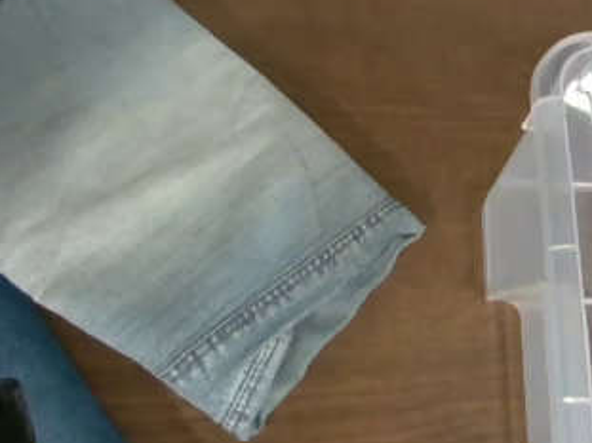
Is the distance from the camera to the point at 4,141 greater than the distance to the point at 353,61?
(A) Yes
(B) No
B

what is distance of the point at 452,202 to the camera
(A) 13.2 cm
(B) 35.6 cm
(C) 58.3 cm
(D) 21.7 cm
B

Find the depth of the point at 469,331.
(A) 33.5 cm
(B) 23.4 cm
A

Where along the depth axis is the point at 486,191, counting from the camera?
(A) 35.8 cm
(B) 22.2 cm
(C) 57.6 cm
A

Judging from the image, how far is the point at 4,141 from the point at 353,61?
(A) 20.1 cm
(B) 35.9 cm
A

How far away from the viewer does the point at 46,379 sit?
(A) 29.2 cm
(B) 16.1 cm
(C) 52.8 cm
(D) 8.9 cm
A

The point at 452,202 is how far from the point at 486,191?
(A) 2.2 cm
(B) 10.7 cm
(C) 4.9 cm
A

